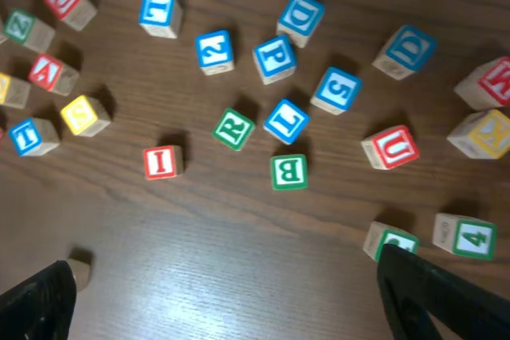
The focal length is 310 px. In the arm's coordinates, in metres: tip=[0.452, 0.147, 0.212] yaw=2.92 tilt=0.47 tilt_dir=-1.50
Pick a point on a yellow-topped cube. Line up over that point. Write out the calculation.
Yellow-topped cube: pixel (85, 116)
Spot straight below the gripper: (248, 206)
Error right in the image ≈ -0.159 m
Error up in the image ≈ 0.089 m
Image right, in the arm's axes = (cos(yaw), sin(yaw)) = (cos(2.92), sin(2.92)) = (-0.976, 0.220)
Image up, in the arm's axes = (-sin(yaw), cos(yaw)) = (-0.220, -0.976)
Move = error right × image right + error up × image up = -0.159 × (-0.976, 0.220) + 0.089 × (-0.220, -0.976) = (0.136, -0.122) m
New position = tip + move = (0.452, 0.147) + (0.136, -0.122) = (0.588, 0.025) m
Length of the move = √(0.136² + (-0.122)²) = 0.183 m
Lined up already (within 0.02 m)? 0.183 ≥ 0.02, so no
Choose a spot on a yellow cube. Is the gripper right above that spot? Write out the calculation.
Yellow cube: pixel (4, 89)
Spot straight below the gripper: (248, 206)
Error right in the image ≈ -0.249 m
Error up in the image ≈ 0.120 m
Image right, in the arm's axes = (cos(yaw), sin(yaw)) = (cos(2.92), sin(2.92)) = (-0.976, 0.220)
Image up, in the arm's axes = (-sin(yaw), cos(yaw)) = (-0.220, -0.976)
Move = error right × image right + error up × image up = -0.249 × (-0.976, 0.220) + 0.120 × (-0.220, -0.976) = (0.217, -0.172) m
New position = tip + move = (0.452, 0.147) + (0.217, -0.172) = (0.669, -0.025) m
Length of the move = √(0.217² + (-0.172)²) = 0.277 m
Lined up (within 0.02 m)? 0.277 ≥ 0.02, so no
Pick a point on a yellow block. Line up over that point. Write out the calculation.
Yellow block: pixel (495, 135)
Spot straight below the gripper: (248, 206)
Error right in the image ≈ 0.202 m
Error up in the image ≈ 0.065 m
Image right, in the arm's axes = (cos(yaw), sin(yaw)) = (cos(2.92), sin(2.92)) = (-0.976, 0.220)
Image up, in the arm's axes = (-sin(yaw), cos(yaw)) = (-0.220, -0.976)
Move = error right × image right + error up × image up = 0.202 × (-0.976, 0.220) + 0.065 × (-0.220, -0.976) = (-0.211, -0.019) m
New position = tip + move = (0.452, 0.147) + (-0.211, -0.019) = (0.241, 0.128) m
Length of the move = √((-0.211)² + (-0.019)²) = 0.212 m
Lined up already (within 0.02 m)? 0.212 ≥ 0.02, so no
